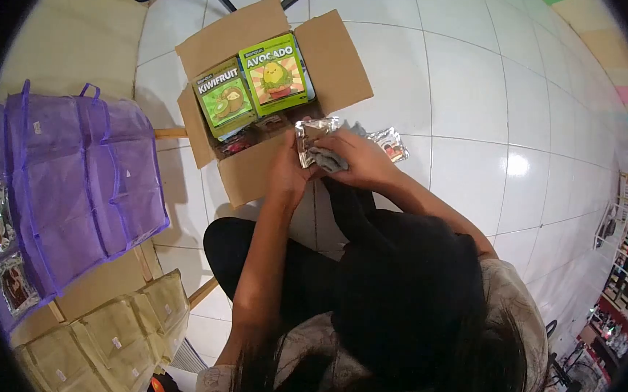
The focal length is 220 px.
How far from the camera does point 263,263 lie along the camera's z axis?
1.063ft

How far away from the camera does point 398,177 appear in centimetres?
34.0

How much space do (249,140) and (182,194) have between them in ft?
0.87

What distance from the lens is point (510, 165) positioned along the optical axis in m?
0.49

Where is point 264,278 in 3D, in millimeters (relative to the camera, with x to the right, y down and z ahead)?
(-76, 127, 325)

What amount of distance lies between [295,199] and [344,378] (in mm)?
268

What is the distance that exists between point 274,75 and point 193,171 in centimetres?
33.8

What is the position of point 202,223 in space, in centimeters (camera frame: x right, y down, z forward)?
(-31.2, 7.7, 56.8)

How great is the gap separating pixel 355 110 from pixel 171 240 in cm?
65.6

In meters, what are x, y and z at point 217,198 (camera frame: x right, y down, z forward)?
(-0.258, 0.007, 0.557)

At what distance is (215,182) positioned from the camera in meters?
0.55

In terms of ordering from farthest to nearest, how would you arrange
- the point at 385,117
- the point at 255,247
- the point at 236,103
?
1. the point at 385,117
2. the point at 236,103
3. the point at 255,247

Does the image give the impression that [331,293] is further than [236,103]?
Yes

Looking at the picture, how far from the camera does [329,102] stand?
38.8 centimetres

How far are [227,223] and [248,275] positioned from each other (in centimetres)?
18.1

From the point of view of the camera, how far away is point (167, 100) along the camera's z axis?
1.620 feet

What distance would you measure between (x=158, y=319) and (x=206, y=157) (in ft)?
1.19

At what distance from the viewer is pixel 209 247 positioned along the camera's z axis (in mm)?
444

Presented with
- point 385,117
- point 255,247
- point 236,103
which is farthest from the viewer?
point 385,117

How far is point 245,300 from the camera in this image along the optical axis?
0.32 m

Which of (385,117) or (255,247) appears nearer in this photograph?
(255,247)

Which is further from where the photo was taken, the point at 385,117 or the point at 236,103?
the point at 385,117

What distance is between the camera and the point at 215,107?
0.41 meters
